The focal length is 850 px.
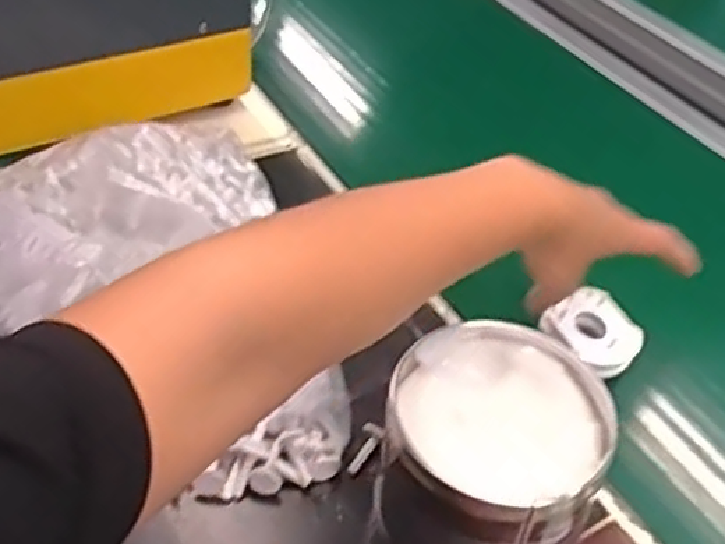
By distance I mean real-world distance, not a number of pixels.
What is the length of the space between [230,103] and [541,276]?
0.43 meters

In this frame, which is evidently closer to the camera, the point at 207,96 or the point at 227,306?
the point at 227,306

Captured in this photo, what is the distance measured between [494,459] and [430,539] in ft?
0.20

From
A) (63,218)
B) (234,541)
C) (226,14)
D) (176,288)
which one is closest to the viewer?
(176,288)

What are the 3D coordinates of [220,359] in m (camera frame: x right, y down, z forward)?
(-0.056, 0.034, 0.337)

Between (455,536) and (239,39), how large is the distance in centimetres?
51.2

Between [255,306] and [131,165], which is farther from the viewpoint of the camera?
[131,165]

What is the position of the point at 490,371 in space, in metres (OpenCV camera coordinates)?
(0.081, 0.062, 0.550)

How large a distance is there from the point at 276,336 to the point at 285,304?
14 mm

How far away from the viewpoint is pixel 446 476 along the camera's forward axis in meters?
0.48

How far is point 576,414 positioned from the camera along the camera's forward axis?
0.52 metres

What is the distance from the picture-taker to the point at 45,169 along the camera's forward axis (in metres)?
0.64

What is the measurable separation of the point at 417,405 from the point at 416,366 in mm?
28

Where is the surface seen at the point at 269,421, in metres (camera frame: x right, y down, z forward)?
(-0.062, 0.099, 0.578)

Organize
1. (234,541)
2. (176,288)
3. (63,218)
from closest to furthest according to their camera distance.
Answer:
1. (176,288)
2. (234,541)
3. (63,218)

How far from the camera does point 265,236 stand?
14.46 inches

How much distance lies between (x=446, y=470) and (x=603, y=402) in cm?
10.5

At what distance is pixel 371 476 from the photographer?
0.58 metres

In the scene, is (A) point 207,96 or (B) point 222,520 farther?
(A) point 207,96

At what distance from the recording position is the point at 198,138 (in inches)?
28.24

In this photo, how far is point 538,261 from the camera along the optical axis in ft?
1.75

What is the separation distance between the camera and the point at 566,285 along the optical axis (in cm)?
57.6

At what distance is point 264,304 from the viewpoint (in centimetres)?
35.4
